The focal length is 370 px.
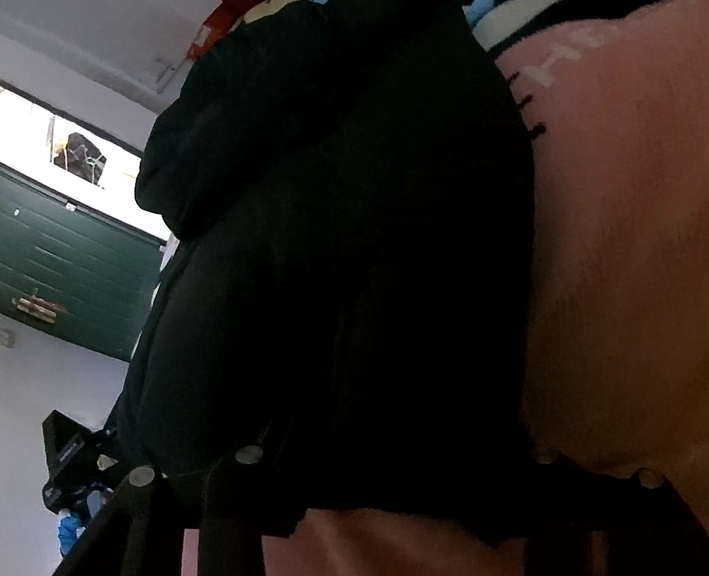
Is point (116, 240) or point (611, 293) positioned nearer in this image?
point (611, 293)

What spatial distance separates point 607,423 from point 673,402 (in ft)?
0.059

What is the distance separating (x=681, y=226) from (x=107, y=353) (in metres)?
2.279

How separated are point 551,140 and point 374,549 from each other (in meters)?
0.145

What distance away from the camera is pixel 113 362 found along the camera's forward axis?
70.45 inches

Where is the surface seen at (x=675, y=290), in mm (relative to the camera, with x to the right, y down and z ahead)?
(75, 1, 62)

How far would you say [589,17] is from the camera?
0.123 metres

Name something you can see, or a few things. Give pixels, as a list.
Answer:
- green door [31,253]

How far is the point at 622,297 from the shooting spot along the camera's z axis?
72 mm

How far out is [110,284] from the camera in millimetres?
1840

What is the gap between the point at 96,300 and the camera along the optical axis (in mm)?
1754

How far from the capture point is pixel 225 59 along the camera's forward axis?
0.864ft

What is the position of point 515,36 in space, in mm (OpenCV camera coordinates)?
(83, -138, 152)

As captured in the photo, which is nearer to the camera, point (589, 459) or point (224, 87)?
point (589, 459)

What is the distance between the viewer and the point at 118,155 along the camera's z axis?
2511mm

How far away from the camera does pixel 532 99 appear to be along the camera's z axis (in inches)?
4.36

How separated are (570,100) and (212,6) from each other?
2.064 m

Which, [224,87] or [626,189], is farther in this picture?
[224,87]
